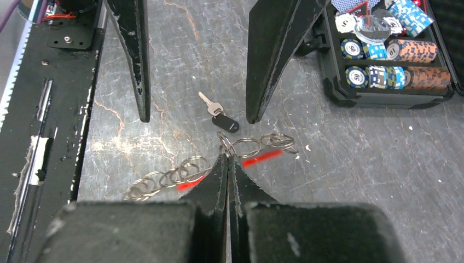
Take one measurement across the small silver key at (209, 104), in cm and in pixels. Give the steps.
True size ≈ 4.8 cm
Opposite edges: (198, 95), (220, 113)
Apparent size = √((220 - 198)² + (113 - 95)²) = 28 px
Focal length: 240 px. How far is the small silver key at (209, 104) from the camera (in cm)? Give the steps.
Depth = focal length · true size / apparent size = 240 · 4.8 / 28 = 41.1 cm
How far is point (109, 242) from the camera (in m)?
0.03
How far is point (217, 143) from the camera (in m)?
0.38
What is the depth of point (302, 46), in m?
0.42
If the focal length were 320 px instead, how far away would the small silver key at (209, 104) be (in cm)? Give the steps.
Depth = focal length · true size / apparent size = 320 · 4.8 / 28 = 54.9 cm
